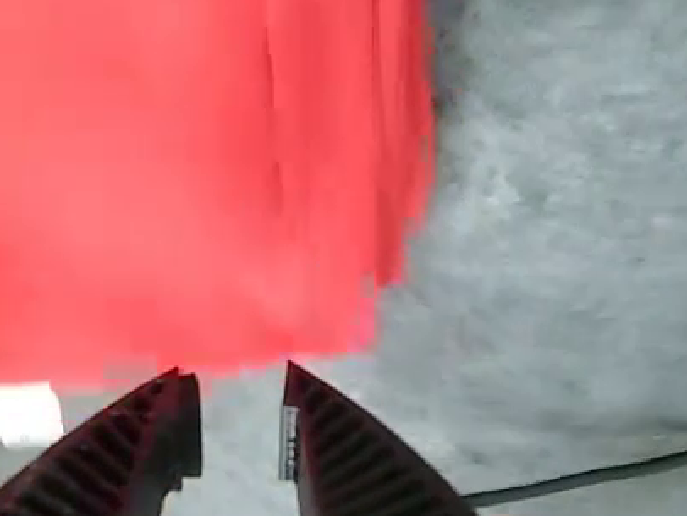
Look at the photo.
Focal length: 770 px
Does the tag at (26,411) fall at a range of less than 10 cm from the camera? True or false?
false
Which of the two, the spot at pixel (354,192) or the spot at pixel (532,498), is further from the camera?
the spot at pixel (532,498)
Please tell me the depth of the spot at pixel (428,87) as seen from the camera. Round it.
16 cm
